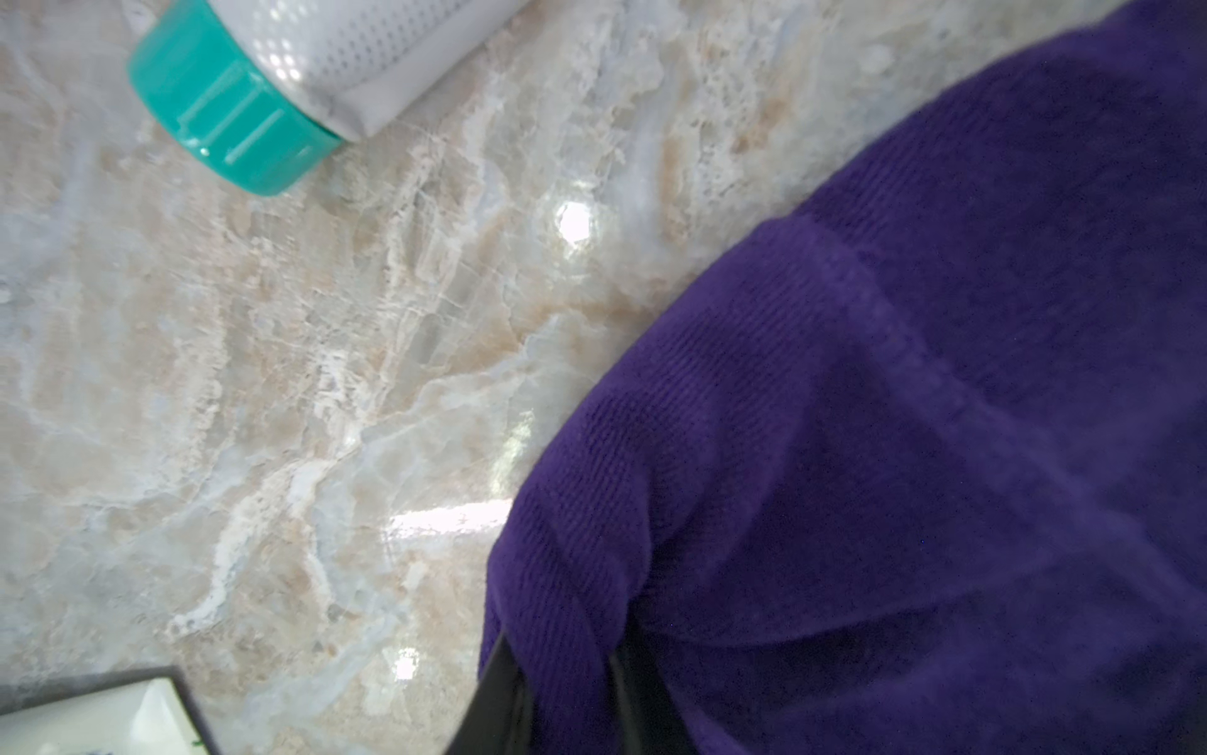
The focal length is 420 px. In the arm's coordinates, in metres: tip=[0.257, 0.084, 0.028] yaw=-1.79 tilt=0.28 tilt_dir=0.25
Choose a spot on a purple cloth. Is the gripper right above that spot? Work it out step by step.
Purple cloth: pixel (991, 255)
Going straight down, the gripper lands at: (585, 619)
Gap right in the image ≈ 0.075 m
Gap up in the image ≈ 0.075 m
Image right, in the arm's axes = (cos(yaw), sin(yaw)) = (cos(-1.79), sin(-1.79)) = (-0.217, -0.976)
Image up, in the arm's axes = (-sin(yaw), cos(yaw)) = (0.976, -0.217)
Move = gap right × image right + gap up × image up = 0.075 × (-0.217, -0.976) + 0.075 × (0.976, -0.217) = (0.057, -0.089) m
New position = tip + move = (0.257, 0.084) + (0.057, -0.089) = (0.314, -0.005) m
Length of the move = √(0.057² + (-0.089)²) = 0.106 m
Lined up (within 0.02 m)? 0.106 ≥ 0.02, so no
